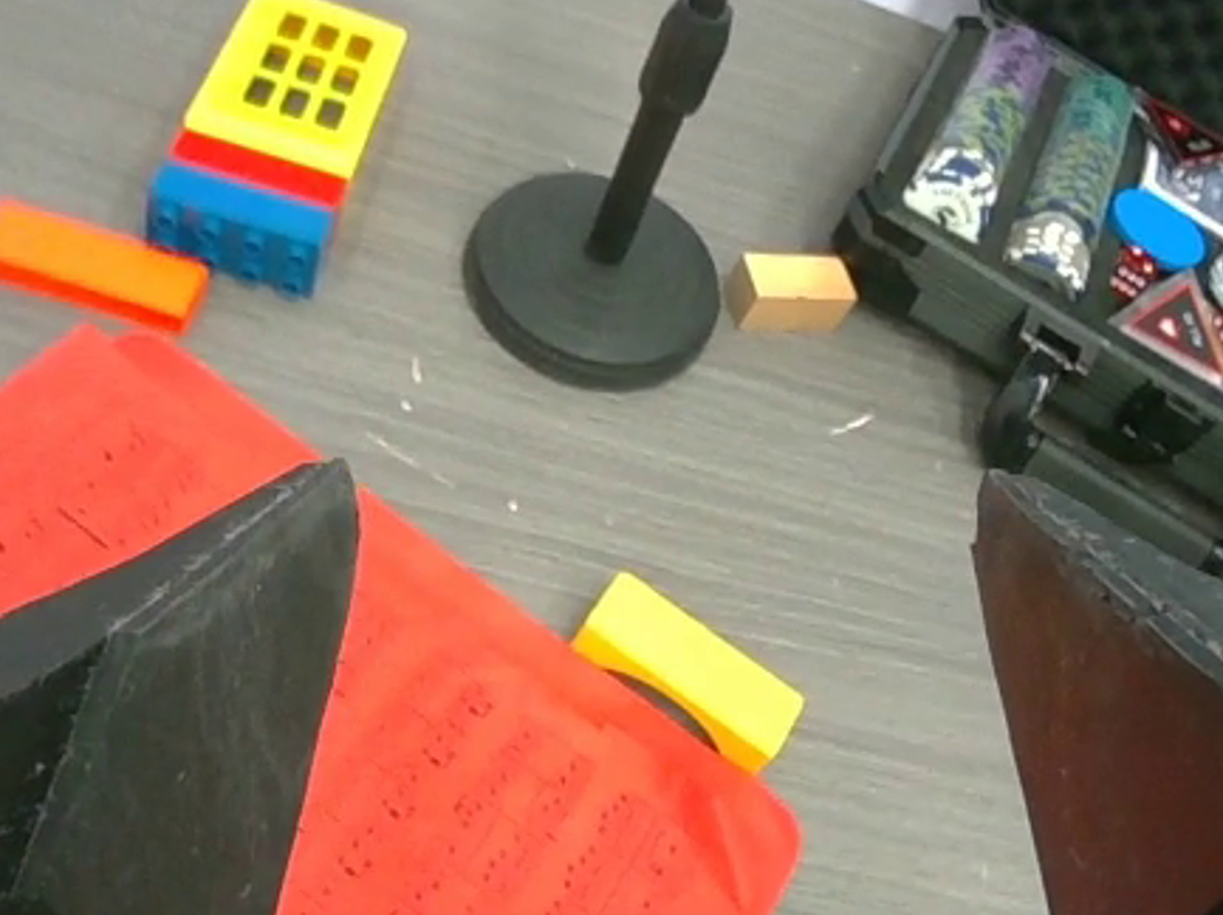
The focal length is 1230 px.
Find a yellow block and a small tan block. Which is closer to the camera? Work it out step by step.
Yellow block: pixel (645, 642), depth ≈ 40.3 cm
Small tan block: pixel (786, 289), depth ≈ 53.2 cm
Compare the depths: 40.3 < 53.2
Answer: yellow block
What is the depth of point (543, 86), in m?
0.594
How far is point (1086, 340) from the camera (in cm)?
52.5
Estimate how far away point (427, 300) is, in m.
0.490
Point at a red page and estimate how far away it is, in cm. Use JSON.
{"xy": [546, 857], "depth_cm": 37.3}
